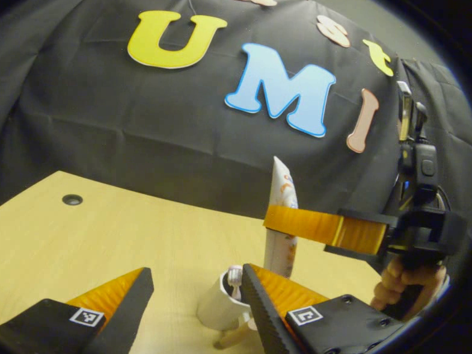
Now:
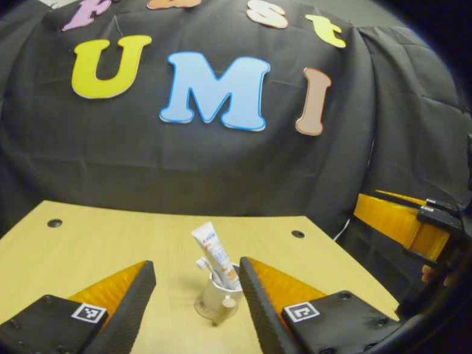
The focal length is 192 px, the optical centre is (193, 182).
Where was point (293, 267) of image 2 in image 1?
hidden
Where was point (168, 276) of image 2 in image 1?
hidden
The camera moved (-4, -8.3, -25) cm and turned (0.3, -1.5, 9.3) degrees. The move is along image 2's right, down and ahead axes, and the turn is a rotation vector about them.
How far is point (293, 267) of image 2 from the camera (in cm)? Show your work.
Same point in image 1: hidden, so can't triangulate
Estimated depth: about 48.9 cm
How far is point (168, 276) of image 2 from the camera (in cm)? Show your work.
Same point in image 1: hidden, so can't triangulate
Estimated depth: about 44.5 cm
